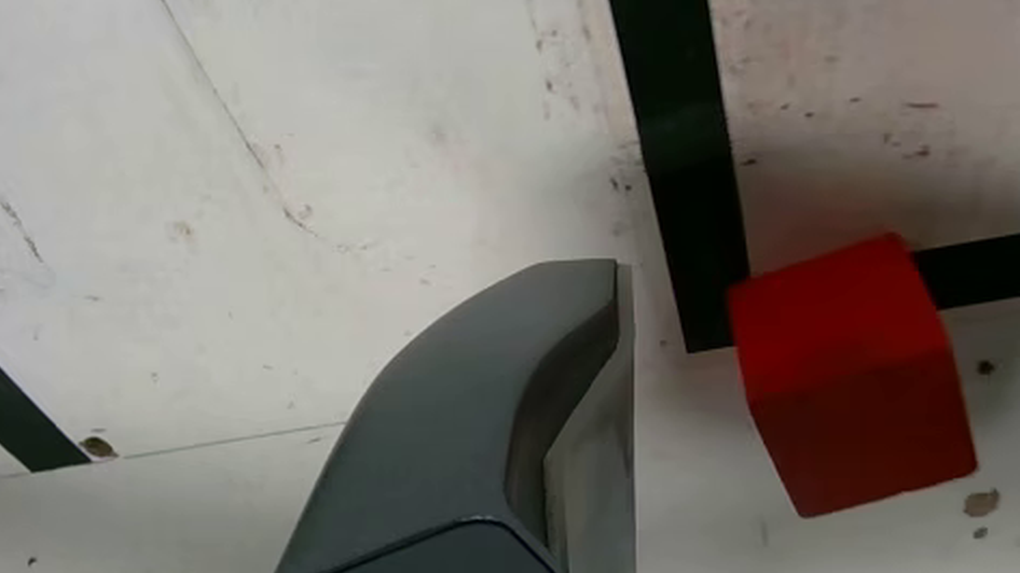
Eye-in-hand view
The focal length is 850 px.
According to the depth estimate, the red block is 16 cm from the camera.
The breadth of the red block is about 4 cm.
